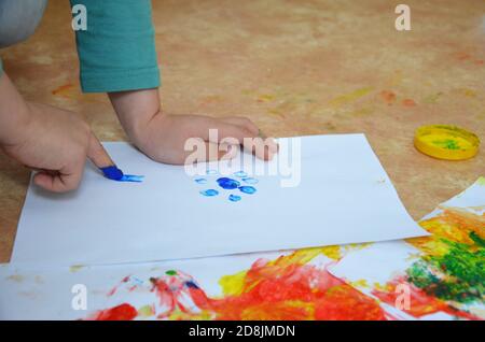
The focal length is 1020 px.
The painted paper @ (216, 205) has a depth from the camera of 30 in.
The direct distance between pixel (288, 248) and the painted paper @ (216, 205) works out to 3 in.
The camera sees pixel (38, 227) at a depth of 28 in.
